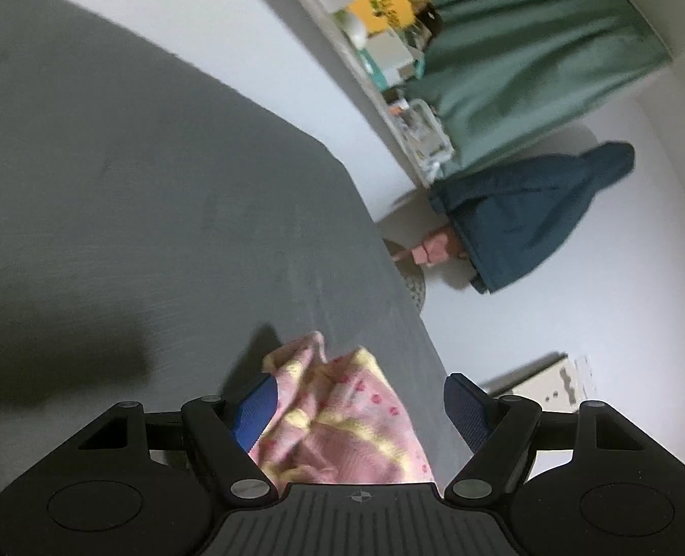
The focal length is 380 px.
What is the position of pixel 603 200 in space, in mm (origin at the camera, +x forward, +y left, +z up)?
(1569, -1300, 404)

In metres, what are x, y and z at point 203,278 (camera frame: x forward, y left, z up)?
(0.196, 0.074, 0.000)

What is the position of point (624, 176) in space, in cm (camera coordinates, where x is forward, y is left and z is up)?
(138.0, -130.2, 48.6)

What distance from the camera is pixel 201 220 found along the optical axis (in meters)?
0.217

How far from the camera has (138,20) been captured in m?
0.316

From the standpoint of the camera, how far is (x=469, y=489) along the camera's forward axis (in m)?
0.060

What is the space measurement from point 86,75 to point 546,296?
1.958m

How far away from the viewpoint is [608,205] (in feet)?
5.132

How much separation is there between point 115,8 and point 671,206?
7.565 ft

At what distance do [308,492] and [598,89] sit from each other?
5.559ft

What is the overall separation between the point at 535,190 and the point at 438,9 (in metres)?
0.862

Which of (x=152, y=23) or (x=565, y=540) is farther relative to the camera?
(x=152, y=23)

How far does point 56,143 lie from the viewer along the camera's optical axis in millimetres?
126

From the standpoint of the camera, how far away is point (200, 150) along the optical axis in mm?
254

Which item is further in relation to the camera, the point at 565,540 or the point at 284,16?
the point at 284,16

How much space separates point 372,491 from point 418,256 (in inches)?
61.04

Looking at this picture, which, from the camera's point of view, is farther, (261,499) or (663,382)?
(663,382)

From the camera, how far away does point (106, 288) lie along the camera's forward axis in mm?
130

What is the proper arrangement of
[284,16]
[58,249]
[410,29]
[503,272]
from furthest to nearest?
[503,272]
[410,29]
[284,16]
[58,249]

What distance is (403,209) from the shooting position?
1759 mm

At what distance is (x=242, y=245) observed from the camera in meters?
0.252

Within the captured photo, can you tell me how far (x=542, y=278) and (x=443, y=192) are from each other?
731 millimetres

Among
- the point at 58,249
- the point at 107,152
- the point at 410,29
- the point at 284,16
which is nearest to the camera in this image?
the point at 58,249
